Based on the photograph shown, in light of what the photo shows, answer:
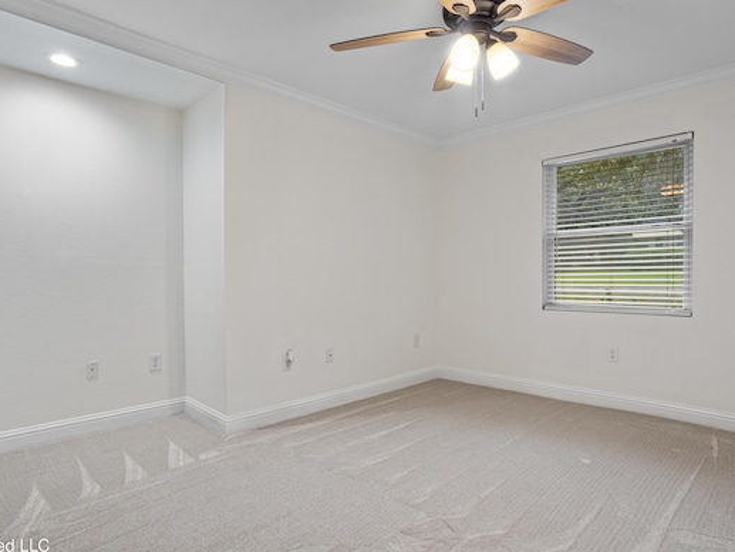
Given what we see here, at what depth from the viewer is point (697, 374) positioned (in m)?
3.10

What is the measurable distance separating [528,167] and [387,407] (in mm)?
2368

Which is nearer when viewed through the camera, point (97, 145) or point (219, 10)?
point (219, 10)

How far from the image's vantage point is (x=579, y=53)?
2127 mm

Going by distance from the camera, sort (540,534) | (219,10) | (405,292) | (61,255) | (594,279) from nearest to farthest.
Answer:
(540,534)
(219,10)
(61,255)
(594,279)
(405,292)

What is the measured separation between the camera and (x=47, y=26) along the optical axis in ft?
7.61

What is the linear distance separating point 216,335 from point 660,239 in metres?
3.25

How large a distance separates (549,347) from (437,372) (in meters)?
1.19

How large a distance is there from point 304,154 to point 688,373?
318 cm

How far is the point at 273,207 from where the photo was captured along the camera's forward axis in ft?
10.9

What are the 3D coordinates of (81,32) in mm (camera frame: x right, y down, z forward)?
(-1488, -1272, 2408)

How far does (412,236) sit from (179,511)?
299 cm

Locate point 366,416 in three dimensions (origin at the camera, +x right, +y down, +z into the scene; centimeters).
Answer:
(-1, 104, 342)

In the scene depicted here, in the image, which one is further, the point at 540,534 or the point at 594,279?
the point at 594,279

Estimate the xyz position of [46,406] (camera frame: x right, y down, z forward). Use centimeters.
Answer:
(-202, 82, 294)

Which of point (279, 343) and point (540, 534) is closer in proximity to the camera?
point (540, 534)

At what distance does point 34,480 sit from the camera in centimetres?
240

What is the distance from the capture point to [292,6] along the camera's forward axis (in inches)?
89.0

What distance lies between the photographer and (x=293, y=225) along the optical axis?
11.3 feet

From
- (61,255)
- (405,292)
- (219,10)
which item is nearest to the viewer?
(219,10)

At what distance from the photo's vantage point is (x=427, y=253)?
179 inches

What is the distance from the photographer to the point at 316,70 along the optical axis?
2.99 m

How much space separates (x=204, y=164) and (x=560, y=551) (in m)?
3.05
